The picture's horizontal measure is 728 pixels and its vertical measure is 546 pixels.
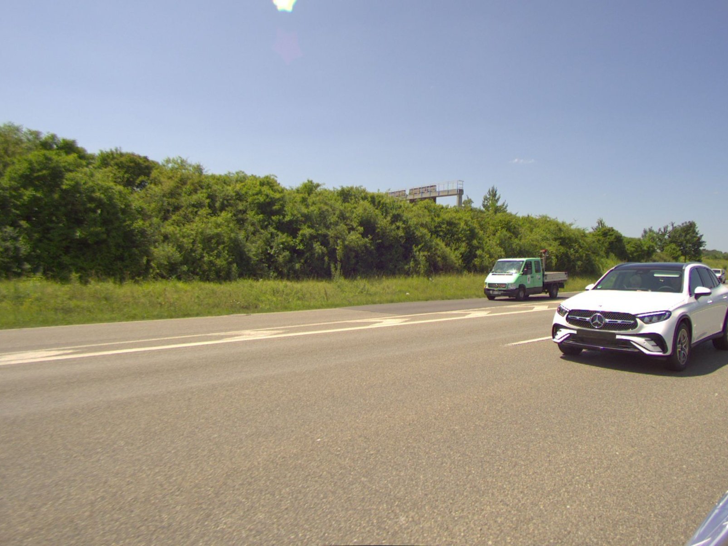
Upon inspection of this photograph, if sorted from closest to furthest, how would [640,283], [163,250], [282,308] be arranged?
[640,283] < [282,308] < [163,250]

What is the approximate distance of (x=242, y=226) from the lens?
2448 cm

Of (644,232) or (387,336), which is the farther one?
(644,232)

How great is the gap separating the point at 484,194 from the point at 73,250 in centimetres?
3834

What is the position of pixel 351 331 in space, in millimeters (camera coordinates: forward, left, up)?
(10552, 285, -1325)

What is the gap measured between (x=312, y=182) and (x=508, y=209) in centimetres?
2285

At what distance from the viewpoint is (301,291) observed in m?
20.4

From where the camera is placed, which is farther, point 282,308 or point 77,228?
point 77,228

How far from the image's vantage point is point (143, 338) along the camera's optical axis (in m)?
9.51

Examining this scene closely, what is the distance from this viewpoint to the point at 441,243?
1232 inches

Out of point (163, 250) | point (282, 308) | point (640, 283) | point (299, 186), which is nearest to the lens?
point (640, 283)

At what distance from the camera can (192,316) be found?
552 inches

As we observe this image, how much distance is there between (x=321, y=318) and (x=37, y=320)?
24.2 feet

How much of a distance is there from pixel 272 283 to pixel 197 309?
585 centimetres

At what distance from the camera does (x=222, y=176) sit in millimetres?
27296

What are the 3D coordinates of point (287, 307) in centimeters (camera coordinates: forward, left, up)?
(1725, 290, -125)

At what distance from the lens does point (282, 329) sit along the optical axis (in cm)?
1104

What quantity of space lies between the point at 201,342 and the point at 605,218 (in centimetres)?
7264

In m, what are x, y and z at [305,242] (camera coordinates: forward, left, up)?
(24.86, 3.21, 1.59)

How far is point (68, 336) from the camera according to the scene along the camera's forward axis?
9.92 metres

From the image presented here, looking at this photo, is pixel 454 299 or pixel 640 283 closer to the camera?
pixel 640 283

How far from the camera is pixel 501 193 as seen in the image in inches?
1875

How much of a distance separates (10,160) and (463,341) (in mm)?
19642
